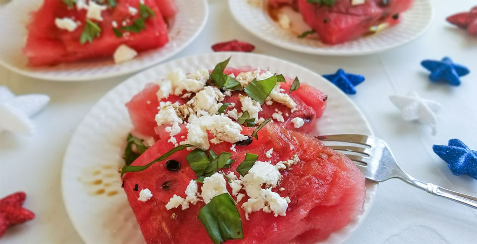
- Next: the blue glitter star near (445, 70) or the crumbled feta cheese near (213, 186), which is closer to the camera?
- The crumbled feta cheese
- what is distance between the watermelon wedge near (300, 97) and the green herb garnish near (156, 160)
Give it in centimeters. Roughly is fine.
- Approx. 13cm
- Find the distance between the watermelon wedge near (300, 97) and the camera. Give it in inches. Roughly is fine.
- Approx. 13in
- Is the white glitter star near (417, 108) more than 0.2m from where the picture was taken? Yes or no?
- Yes
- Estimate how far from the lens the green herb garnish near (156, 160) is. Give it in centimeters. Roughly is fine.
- Approx. 28cm
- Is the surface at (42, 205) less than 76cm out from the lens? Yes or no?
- Yes
